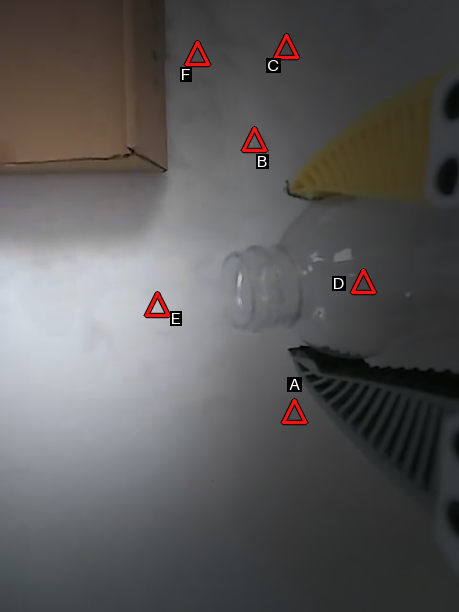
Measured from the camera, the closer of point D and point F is point D.
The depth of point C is 20.1 centimetres.
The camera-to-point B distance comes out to 20.9 centimetres.
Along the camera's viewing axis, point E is 22.5 centimetres out.
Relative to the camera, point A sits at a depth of 22.9 centimetres.
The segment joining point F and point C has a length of 4.2 centimetres.
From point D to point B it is 12.2 centimetres.
